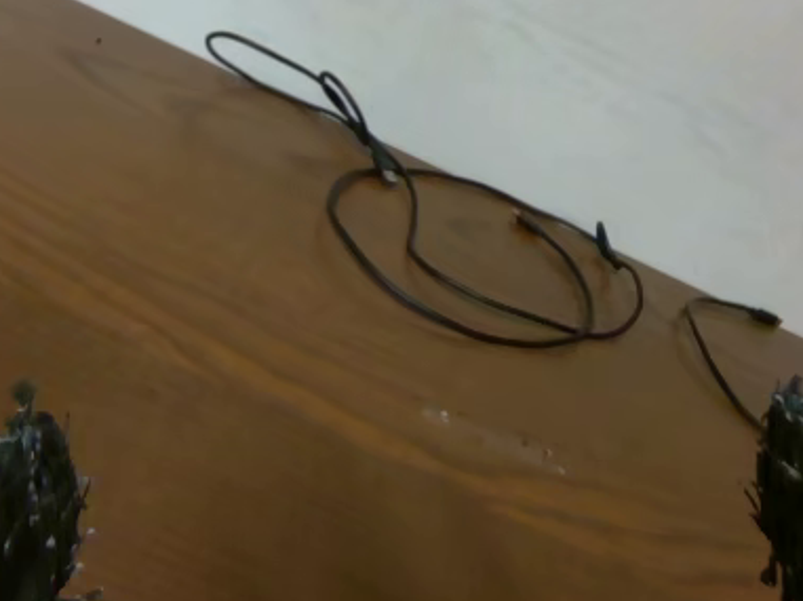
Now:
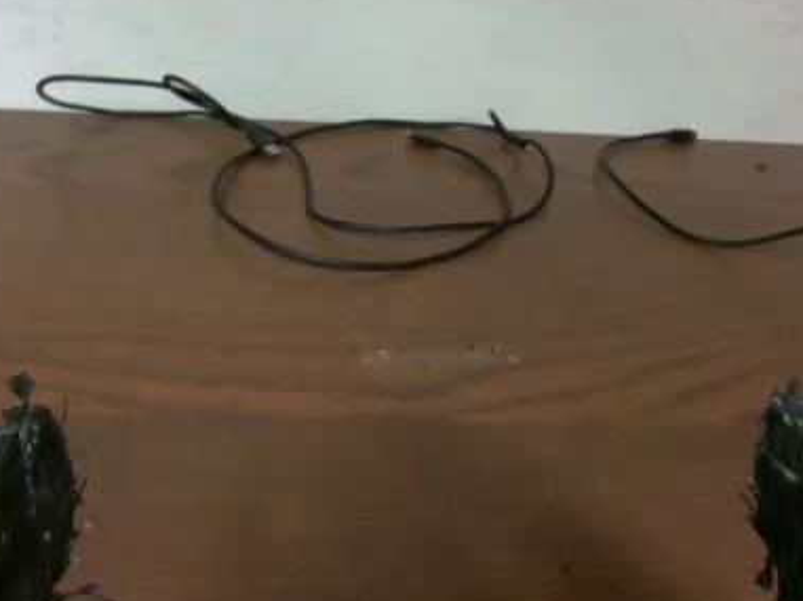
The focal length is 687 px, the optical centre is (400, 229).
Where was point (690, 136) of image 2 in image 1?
[774, 321]
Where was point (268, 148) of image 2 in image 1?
[387, 174]
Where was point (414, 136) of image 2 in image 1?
[520, 216]
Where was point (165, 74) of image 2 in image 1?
[324, 70]
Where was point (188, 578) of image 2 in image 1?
[218, 558]
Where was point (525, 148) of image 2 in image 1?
[619, 270]
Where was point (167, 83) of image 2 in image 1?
[322, 78]
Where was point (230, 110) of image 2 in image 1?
[367, 126]
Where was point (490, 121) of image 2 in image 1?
[594, 231]
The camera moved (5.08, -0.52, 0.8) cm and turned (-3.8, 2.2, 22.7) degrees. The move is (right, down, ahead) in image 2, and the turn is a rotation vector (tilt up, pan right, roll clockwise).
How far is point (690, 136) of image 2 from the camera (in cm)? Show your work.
In image 1: (774, 321)
Lens distortion: small
Without the rotation = (774, 321) rotated by (3.8, -2.2, -22.7) degrees = (739, 132)
Disparity in x = 739 − 690 = 49 px
Pixels from centre = 739 − 400 = 339 px
Depth = (focal length × move right − pixels from centre × move ahead) ÷ disparity = (687 × 5.08 − 339 × 0.8) ÷ 49 = (3489.96 − 271.2) ÷ 49 = 3218.76 ÷ 49 = 65.7 cm
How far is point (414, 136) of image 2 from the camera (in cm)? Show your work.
In image 1: (520, 216)
Lens distortion: small
Without the rotation = (520, 216) rotated by (3.8, -2.2, -22.7) degrees = (471, 131)
Disparity in x = 471 − 414 = 57 px
Pixels from centre = 471 − 400 = 71 px
Depth = (focal length × move right − pixels from centre × move ahead) ÷ disparity = (687 × 5.08 − 71 × 0.8) ÷ 57 = (3489.96 − 56.8) ÷ 57 = 3433.16 ÷ 57 = 60.2 cm
